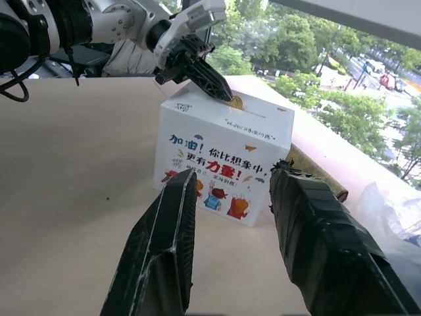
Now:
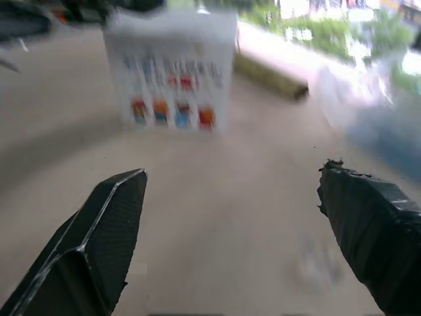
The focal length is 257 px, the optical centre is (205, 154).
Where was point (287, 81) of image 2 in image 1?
[326, 181]
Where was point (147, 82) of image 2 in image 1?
[188, 160]
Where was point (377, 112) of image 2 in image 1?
out of view
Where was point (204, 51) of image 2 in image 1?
[254, 149]
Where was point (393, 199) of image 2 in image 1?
on the gripper
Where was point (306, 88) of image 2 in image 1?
[346, 192]
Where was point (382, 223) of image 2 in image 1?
on the gripper
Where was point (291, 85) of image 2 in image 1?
[330, 187]
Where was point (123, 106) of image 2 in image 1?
[158, 174]
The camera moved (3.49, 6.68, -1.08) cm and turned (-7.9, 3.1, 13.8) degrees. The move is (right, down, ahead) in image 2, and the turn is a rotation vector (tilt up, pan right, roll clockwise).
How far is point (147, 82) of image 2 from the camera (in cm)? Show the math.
Same point in image 1: (188, 160)
Lens distortion: small
Corrected for the turn = (188, 160) rotated by (7.9, -3.1, -13.8) degrees = (172, 130)
Parallax in y = 130 − 82 = 48 px
Pixels from centre = 130 − 154 = -24 px
Depth = (focal length × move down − pixels from centre × move ahead) ÷ parallax = (257 × 6.68 − (-24) × (-1.08)) ÷ 48 = (1716.76 − 25.92) ÷ 48 = 1690.84 ÷ 48 = 35.2 cm
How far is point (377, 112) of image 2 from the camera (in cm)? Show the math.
Same point in image 1: out of view, so can't triangulate
Depth ≈ 34.9 cm
